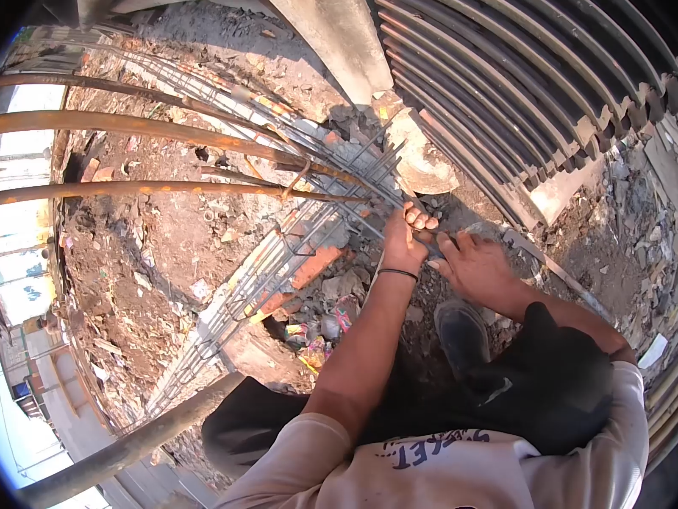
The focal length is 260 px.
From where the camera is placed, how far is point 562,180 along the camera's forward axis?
0.358 meters

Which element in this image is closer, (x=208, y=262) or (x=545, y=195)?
(x=545, y=195)

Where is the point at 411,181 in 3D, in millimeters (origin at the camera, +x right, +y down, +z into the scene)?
(167, -169, 568)

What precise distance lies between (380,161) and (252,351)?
673mm

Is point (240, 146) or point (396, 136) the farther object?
point (396, 136)

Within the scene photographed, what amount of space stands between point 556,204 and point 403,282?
0.352 meters

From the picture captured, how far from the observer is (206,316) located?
2.684ft

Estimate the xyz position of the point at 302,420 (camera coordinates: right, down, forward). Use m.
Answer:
(-0.043, 0.188, 0.251)

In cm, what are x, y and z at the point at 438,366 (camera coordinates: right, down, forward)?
(24.2, 27.3, 56.2)

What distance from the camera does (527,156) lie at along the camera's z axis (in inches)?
10.55

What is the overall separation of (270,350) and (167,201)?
66.2 cm

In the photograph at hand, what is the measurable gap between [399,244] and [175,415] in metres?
0.753

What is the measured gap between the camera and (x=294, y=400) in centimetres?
40.8

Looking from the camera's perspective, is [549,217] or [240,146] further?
[549,217]

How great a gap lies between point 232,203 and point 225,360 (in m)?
0.550

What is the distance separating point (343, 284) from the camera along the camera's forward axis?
69.6 cm

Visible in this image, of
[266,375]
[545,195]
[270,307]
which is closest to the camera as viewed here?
[545,195]

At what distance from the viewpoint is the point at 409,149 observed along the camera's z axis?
585mm

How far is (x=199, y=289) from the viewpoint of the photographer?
874 millimetres

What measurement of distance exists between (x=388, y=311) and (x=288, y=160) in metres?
0.249

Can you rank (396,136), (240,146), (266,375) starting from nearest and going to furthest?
(240,146)
(396,136)
(266,375)

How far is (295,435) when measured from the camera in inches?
9.05

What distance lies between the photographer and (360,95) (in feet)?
1.468
